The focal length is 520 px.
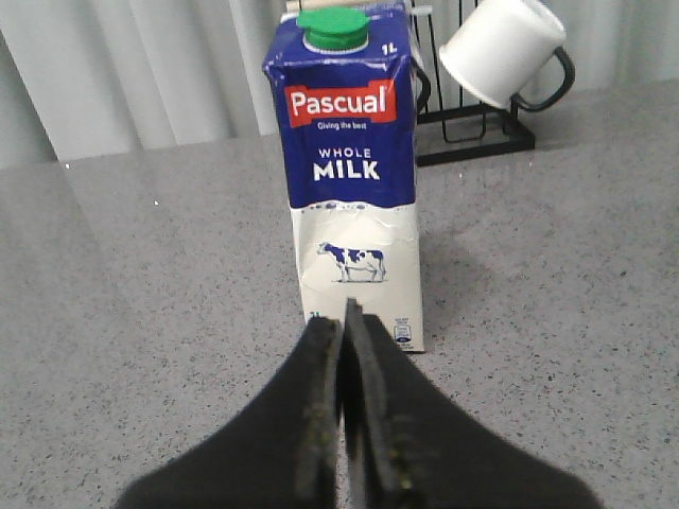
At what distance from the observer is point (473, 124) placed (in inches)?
25.00

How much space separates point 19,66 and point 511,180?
65.6cm

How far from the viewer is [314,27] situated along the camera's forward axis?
0.246m

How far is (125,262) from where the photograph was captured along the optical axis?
488 mm

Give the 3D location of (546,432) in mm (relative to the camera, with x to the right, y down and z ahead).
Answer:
(109, 106, 276)

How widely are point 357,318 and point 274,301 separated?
0.296 meters

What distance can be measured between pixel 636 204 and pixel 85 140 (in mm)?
703

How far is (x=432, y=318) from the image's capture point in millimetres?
362

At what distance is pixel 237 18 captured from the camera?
0.662 metres

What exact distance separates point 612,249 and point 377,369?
0.366m

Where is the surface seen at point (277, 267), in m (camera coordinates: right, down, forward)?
(-0.054, 0.031, 0.444)

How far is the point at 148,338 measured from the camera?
39.0 cm

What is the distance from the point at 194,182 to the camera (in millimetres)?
622

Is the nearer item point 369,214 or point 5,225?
point 369,214

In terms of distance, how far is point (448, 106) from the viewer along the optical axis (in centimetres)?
67.9

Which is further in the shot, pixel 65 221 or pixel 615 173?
pixel 65 221

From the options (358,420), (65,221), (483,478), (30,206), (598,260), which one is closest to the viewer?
(483,478)

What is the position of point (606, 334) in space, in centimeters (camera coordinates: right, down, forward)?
(16.6, 6.5, 32.7)

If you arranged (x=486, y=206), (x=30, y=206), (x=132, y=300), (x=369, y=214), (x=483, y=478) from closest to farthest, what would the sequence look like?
(x=483, y=478) → (x=369, y=214) → (x=132, y=300) → (x=486, y=206) → (x=30, y=206)

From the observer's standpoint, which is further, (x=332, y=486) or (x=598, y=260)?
(x=598, y=260)

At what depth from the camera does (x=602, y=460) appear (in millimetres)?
258

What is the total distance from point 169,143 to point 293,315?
1.531 ft

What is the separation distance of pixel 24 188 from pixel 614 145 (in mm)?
712
